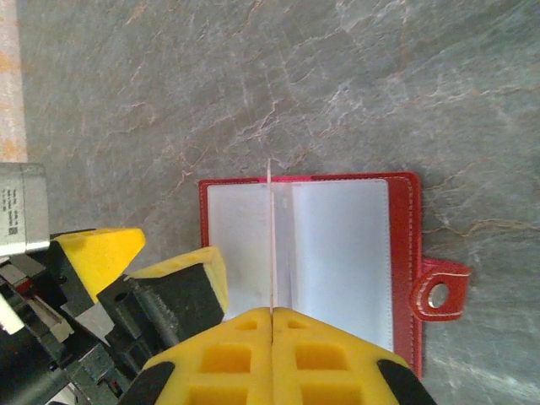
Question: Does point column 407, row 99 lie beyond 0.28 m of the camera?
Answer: nope

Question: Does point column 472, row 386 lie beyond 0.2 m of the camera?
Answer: nope

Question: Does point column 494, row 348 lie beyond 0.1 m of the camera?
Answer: yep

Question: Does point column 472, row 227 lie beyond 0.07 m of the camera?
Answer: yep

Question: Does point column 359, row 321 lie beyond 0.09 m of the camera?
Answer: yep

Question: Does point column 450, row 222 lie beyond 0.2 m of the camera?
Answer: nope

